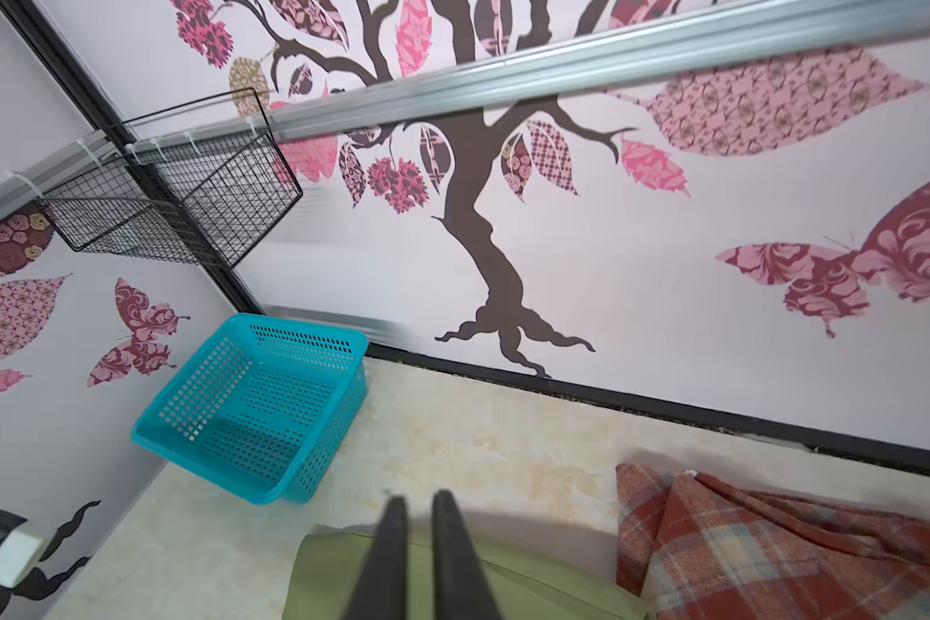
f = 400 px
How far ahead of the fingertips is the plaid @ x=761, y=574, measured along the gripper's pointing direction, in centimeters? That'd be 15 centimeters.
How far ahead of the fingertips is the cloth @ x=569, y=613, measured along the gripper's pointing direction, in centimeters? That'd be 14 centimeters.
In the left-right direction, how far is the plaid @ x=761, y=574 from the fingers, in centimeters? That's 31 centimeters right.
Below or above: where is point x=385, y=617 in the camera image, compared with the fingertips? In the camera image, point x=385, y=617 is below the fingertips.
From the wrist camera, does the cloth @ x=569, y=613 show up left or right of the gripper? That's right.
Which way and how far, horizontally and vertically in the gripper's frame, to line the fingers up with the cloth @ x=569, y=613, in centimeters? It's 15 centimeters right and 34 centimeters down.
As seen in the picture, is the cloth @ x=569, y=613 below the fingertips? Yes.
